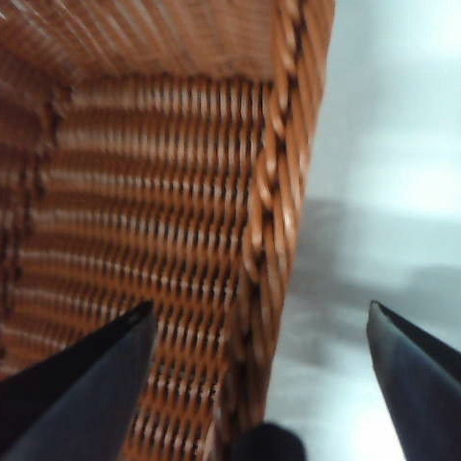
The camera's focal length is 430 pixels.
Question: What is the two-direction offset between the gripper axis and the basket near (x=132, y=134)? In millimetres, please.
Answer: Shift 62 millimetres to the left and 40 millimetres up.

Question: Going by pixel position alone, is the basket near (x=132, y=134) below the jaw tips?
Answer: No.

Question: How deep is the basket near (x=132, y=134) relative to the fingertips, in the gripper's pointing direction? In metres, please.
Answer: 0.094 metres along the approach axis.

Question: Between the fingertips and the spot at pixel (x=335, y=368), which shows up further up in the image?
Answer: The fingertips are further up in the image.

